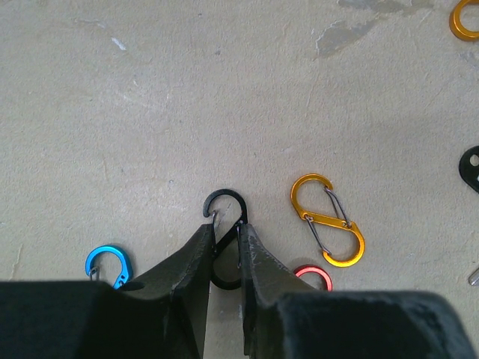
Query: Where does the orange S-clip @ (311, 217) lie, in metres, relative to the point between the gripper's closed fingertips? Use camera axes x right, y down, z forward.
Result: (0.042, -0.007, -0.003)
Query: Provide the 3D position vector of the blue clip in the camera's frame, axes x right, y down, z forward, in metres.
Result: (-0.059, 0.047, 0.149)
